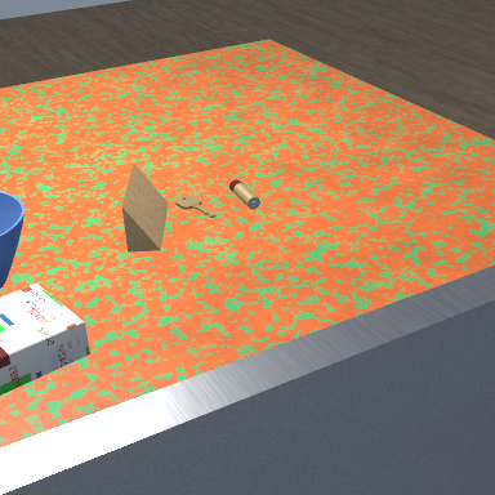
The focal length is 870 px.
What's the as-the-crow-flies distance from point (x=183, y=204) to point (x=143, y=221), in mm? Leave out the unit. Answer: 86
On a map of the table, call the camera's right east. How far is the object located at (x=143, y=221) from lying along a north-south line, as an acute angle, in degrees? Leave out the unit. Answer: 1
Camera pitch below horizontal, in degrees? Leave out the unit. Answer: 29
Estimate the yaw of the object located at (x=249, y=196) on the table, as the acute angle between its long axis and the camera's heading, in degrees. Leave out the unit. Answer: 22
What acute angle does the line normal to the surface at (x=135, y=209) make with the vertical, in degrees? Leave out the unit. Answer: 57
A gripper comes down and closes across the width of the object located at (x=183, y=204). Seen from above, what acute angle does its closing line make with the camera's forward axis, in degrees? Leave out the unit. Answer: 51
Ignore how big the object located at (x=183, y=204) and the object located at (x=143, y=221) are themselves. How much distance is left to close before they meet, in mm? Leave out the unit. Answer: 7
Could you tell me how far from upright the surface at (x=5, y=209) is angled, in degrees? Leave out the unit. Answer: 18
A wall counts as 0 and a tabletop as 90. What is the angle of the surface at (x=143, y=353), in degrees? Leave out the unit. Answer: 90
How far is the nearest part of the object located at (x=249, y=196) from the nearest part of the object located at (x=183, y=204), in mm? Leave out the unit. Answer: 34
